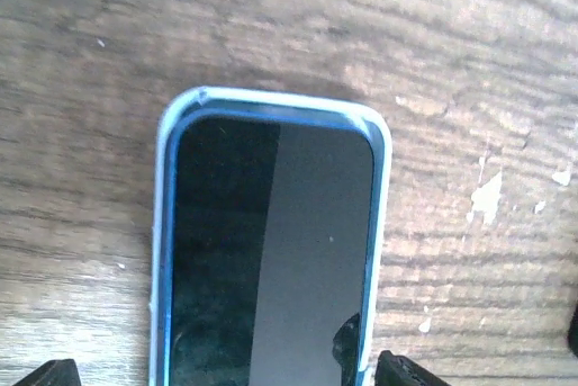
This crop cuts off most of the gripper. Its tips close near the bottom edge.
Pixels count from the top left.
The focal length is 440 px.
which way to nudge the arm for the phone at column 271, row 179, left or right Right.
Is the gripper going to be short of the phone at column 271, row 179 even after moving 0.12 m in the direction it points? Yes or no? No.
